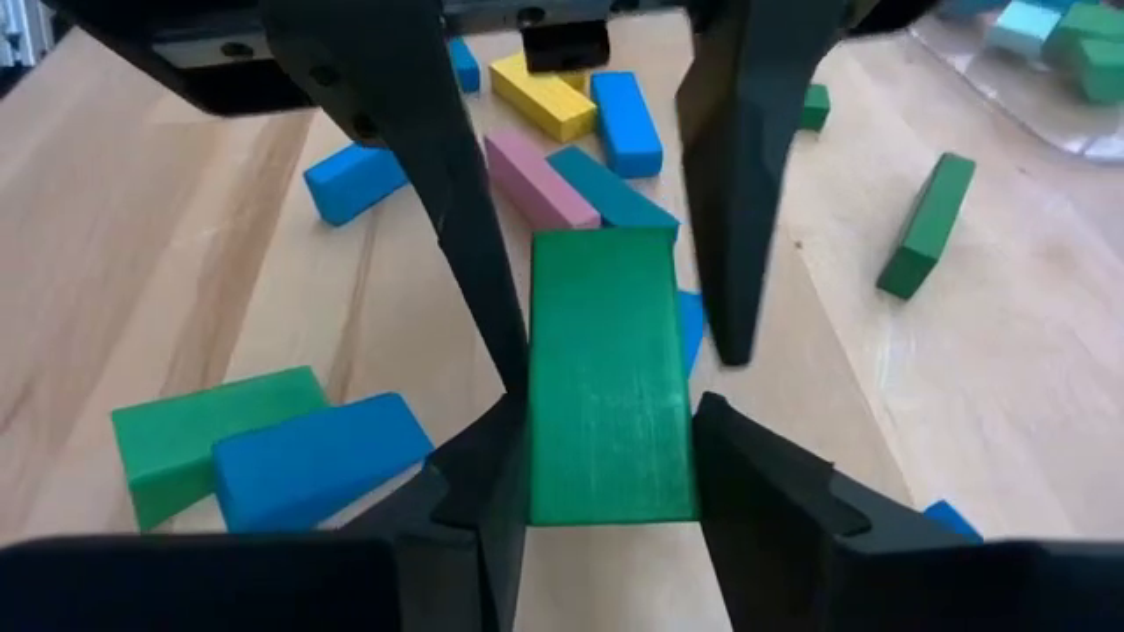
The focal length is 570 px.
Input: Give your best guess for how wide the green block at (610, 409) is. Answer in centimeters. Digits only.
Output: 2.8
Input: What's the distance from my viewpoint to the pink bar at (552, 204)? Answer in centimeters. Digits only.
Output: 23.4
Input: How far back from the lens is the green block at (610, 409)? Answer in centimeters. Digits only.
Output: 10.1
Input: Need depth of the small blue block at (360, 174) from the camera. Answer in centimeters. Digits only.
Output: 25.6
Input: How far is the green block at (610, 409) to the pink bar at (552, 204)? Answer in centimeters. Digits only.
Output: 14.7
